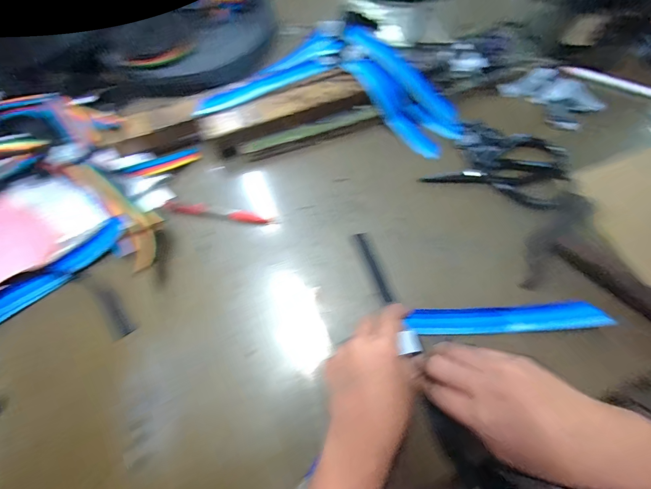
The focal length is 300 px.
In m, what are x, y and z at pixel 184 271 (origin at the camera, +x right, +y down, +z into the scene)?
(-0.155, 0.029, 0.332)

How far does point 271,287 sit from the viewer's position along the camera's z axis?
1.108ft

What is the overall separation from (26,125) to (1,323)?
0.729 ft

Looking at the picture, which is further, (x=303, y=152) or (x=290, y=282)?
(x=303, y=152)

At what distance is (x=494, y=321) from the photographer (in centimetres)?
30.9

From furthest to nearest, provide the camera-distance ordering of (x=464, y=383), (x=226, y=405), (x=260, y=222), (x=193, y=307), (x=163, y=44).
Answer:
(x=163, y=44) → (x=260, y=222) → (x=193, y=307) → (x=226, y=405) → (x=464, y=383)

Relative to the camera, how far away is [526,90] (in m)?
0.440

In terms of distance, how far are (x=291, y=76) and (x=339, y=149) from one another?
11.2cm

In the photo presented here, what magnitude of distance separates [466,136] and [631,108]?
0.912 ft

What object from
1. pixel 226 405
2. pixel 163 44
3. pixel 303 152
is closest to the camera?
pixel 226 405

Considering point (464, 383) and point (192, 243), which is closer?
point (464, 383)

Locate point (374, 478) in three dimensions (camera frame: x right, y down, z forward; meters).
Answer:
(0.035, 0.166, 0.215)

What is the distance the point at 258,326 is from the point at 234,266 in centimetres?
7.3

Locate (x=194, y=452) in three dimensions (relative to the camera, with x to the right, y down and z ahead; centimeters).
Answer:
(-11.5, 18.3, 26.7)

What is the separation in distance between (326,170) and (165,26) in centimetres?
32.1

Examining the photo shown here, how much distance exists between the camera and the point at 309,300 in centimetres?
33.2

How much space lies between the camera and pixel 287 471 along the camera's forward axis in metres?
0.269

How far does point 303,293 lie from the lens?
0.335 metres

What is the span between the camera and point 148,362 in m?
0.294

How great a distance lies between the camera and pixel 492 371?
0.763 feet

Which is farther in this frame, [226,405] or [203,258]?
[203,258]

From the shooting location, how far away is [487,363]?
240 millimetres

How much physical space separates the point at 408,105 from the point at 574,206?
23.2 cm
